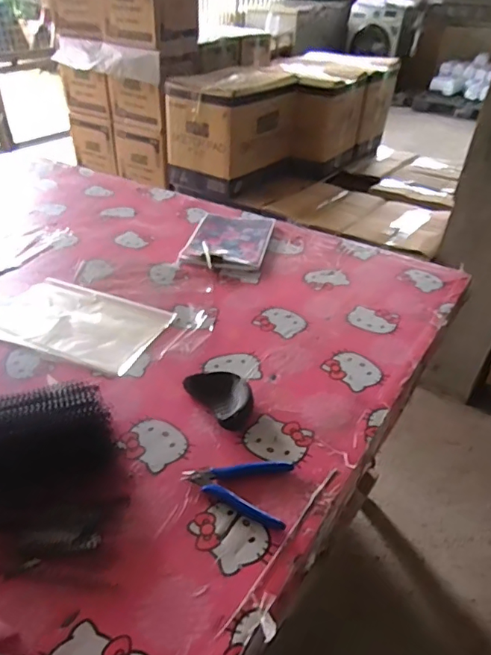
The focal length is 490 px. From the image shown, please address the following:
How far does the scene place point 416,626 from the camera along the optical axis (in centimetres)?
121.9

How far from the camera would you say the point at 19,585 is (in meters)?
0.429

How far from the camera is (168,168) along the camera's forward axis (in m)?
2.219

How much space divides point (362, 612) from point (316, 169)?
1843 mm

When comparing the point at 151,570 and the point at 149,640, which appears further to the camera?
the point at 151,570

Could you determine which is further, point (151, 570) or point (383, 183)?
point (383, 183)

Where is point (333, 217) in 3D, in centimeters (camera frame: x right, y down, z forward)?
(34.3, -42.3, 207.4)

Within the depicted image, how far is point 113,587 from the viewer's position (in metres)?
0.429

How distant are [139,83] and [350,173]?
3.330 feet

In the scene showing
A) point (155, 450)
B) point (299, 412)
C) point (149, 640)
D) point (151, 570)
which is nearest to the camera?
point (149, 640)

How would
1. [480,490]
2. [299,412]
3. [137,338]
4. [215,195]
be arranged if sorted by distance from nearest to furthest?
[299,412] < [137,338] < [480,490] < [215,195]

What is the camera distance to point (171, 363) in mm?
703

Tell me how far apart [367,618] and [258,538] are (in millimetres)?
999

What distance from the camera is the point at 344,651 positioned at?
1197 millimetres

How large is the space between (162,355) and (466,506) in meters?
1.240

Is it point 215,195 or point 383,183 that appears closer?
point 215,195

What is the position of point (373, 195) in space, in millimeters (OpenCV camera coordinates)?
(541, -549, 2253)

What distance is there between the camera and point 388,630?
122.2 cm

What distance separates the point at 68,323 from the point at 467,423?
1582 millimetres

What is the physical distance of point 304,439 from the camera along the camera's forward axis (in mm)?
597

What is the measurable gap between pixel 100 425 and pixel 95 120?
218.9cm

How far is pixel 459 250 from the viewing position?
5.416ft

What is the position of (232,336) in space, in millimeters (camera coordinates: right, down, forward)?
(-22, 17, 762)
